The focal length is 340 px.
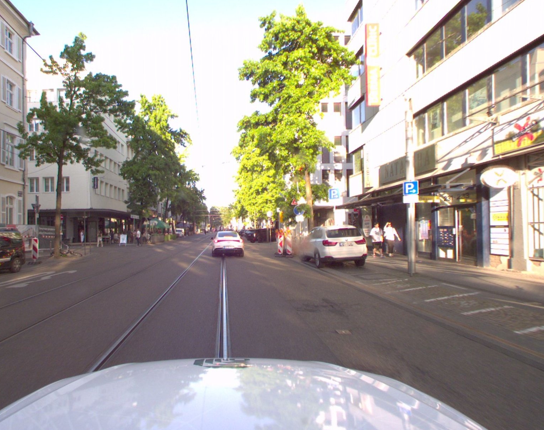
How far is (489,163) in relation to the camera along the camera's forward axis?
13.6 m

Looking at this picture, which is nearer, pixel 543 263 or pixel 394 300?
pixel 394 300

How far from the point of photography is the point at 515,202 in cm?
1248

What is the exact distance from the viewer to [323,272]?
42.2 feet

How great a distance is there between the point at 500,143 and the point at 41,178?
3743 centimetres

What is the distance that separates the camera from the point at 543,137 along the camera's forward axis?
10844 mm

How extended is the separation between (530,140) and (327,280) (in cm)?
695

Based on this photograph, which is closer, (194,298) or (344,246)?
(194,298)

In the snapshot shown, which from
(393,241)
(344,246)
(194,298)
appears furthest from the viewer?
(393,241)

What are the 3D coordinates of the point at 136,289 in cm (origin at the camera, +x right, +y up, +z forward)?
(-354, -189, 837)

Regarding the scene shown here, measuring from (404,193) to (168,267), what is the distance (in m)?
9.05

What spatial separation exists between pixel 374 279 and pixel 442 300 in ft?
10.4

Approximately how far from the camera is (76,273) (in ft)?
38.3

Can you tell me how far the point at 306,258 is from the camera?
17679 millimetres

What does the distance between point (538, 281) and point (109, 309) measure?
10772 millimetres

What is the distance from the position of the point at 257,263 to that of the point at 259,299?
824 centimetres

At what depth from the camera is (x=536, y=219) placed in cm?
1210

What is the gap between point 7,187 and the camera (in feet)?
65.1

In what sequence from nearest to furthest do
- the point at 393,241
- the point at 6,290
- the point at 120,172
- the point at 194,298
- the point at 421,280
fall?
the point at 194,298 → the point at 6,290 → the point at 421,280 → the point at 393,241 → the point at 120,172

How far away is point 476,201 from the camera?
14009mm

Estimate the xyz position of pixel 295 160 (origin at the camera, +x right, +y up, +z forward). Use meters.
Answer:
(1.17, 3.17, 20.91)

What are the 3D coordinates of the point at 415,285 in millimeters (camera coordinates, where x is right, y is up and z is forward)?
(3662, -1875, 9779)

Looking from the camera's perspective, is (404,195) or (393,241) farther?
(393,241)
